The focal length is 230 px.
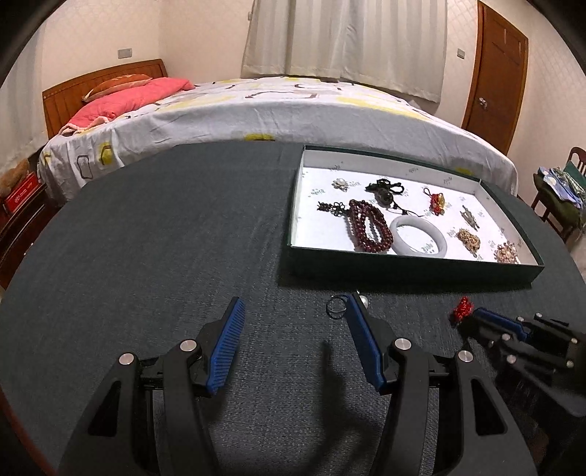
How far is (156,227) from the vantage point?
225mm

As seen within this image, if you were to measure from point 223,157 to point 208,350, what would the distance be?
0.385m

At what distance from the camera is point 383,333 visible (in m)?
0.084

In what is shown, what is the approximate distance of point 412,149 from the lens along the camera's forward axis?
1.555 feet

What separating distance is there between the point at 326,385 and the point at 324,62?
1.924 metres

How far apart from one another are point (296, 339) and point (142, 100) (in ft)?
4.333

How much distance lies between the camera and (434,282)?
17.3 centimetres

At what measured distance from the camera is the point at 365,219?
23.5 cm

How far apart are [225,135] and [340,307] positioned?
0.508 meters

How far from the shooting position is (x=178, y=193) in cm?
28.0

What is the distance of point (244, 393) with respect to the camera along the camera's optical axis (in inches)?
4.50

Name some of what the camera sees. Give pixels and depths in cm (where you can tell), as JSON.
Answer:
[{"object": "thin ring", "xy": [337, 307]}, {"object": "wooden door", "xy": [494, 73]}, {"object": "bed", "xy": [278, 114], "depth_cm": 47.4}, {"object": "green box", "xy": [403, 271], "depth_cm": 16.2}]

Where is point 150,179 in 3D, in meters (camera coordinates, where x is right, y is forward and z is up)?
(-0.252, 0.320, 0.114)

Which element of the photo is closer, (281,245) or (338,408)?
(338,408)

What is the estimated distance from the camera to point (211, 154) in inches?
15.71

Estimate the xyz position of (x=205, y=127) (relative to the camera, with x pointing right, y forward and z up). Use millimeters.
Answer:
(-234, 492, 305)

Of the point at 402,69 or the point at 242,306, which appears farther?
the point at 402,69

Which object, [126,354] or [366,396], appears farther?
[366,396]
